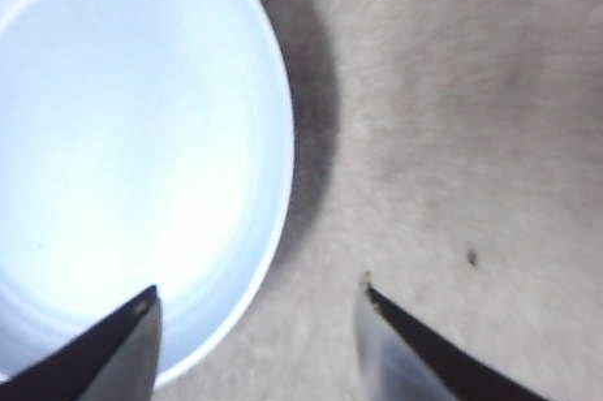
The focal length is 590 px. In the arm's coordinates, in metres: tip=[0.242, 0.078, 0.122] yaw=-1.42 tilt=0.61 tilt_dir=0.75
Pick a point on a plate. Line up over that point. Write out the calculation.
Plate: at (78, 123)
Where the gripper would land: (362, 299)
Gap right in the image ≈ -0.125 m
Gap up in the image ≈ 0.075 m
Image right, in the arm's axes = (cos(yaw), sin(yaw)) = (cos(-1.42), sin(-1.42)) = (0.150, -0.989)
Image up, in the arm's axes = (-sin(yaw), cos(yaw)) = (0.989, 0.150)
Move = gap right × image right + gap up × image up = -0.125 × (0.150, -0.989) + 0.075 × (0.989, 0.150) = (0.055, 0.135) m
Goal = tip + move = (0.242, 0.078) + (0.055, 0.135) = (0.297, 0.213) m
Length of the move = √(0.055² + 0.135²) = 0.146 m
Lined up before moving (within 0.02 m)? 0.146 ≥ 0.02, so no
